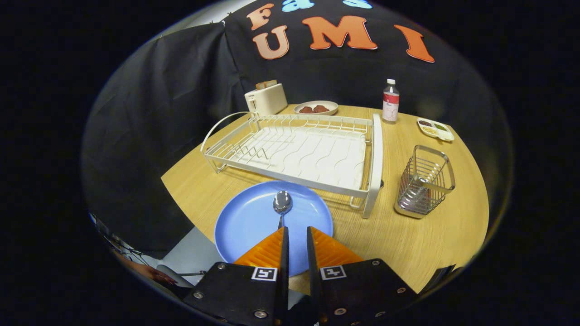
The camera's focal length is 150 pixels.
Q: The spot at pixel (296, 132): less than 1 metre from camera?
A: Yes.
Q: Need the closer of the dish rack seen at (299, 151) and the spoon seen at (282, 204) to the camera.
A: The spoon.
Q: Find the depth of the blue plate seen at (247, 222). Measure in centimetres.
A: 23.1 centimetres.
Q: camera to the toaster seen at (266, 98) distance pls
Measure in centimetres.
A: 56.9 centimetres.
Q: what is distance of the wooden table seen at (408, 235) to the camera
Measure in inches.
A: 6.1 inches.
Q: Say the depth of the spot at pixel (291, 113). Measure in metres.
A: 0.640 metres.
